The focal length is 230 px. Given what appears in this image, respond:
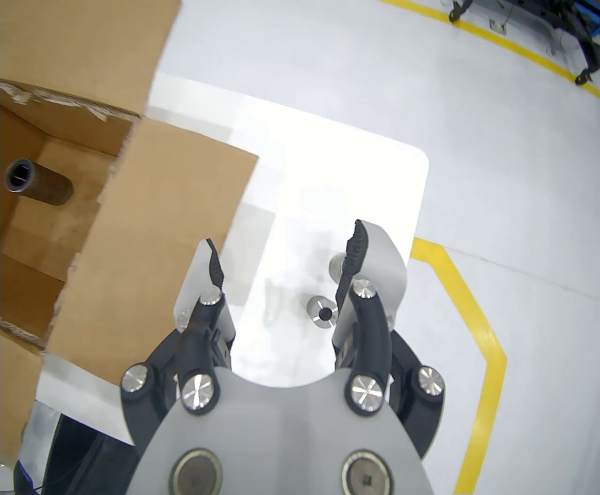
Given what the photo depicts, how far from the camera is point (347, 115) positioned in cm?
108.4

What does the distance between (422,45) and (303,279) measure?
1.62 metres

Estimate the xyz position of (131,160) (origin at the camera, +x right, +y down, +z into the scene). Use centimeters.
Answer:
(-14.6, -7.2, 20.3)

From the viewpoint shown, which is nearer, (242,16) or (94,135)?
(94,135)

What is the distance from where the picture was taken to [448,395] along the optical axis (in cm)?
86.3

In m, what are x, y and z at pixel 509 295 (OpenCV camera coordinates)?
(1.007, 0.260, 0.943)

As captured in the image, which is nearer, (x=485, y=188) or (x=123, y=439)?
(x=123, y=439)

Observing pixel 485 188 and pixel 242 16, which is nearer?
pixel 485 188

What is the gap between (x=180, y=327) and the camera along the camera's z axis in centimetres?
8.2

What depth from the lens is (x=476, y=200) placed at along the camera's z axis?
102.3 cm

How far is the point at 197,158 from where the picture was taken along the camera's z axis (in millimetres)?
204

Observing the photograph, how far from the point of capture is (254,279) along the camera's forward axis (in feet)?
1.15

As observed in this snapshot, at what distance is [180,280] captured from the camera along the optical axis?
188mm

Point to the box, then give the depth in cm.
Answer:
(154, 233), 19.3 cm

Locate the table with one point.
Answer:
(328,179)

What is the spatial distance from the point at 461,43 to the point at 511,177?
876 mm

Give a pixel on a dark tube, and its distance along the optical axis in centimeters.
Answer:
(41, 182), 29.7 centimeters

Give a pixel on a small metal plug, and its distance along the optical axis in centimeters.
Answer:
[323, 312], 29.9 centimeters

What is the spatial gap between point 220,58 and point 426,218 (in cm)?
130.6

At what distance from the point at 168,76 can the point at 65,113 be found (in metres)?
0.21

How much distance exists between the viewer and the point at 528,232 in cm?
100.1
